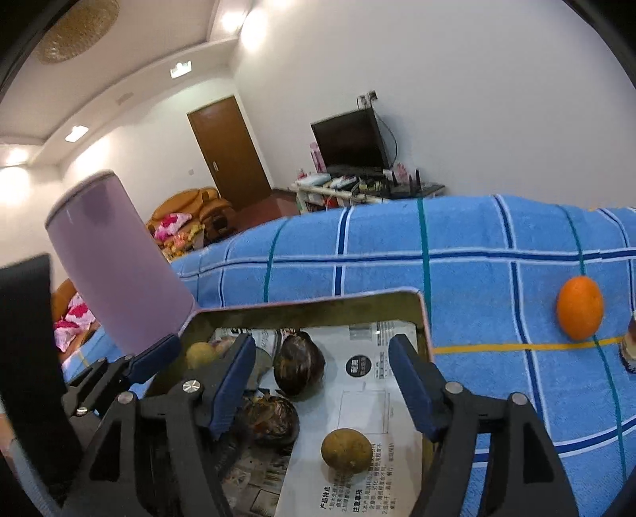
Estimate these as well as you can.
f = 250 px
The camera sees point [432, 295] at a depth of 18 cm.
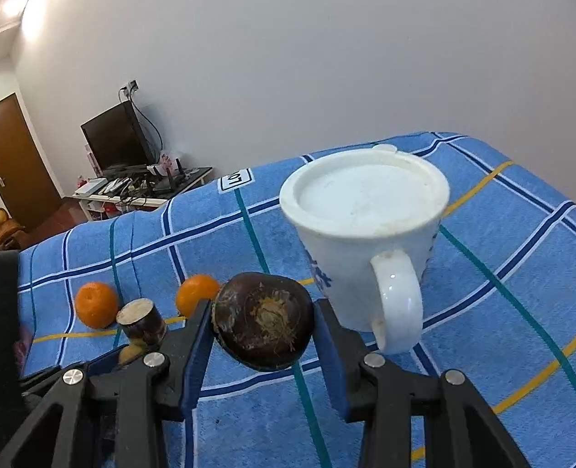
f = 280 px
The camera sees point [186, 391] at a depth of 6 cm.
